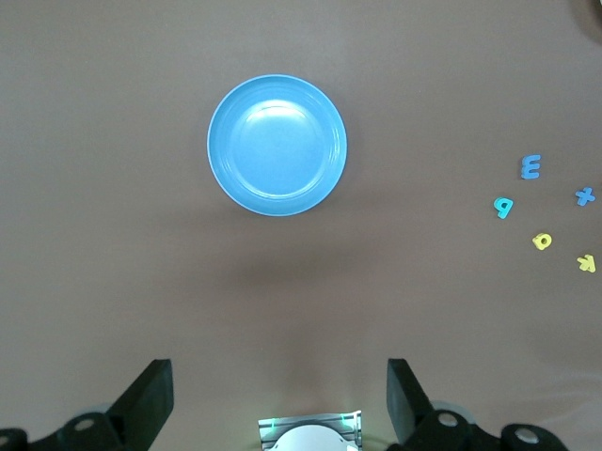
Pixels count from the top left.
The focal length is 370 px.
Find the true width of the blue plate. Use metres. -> 0.197
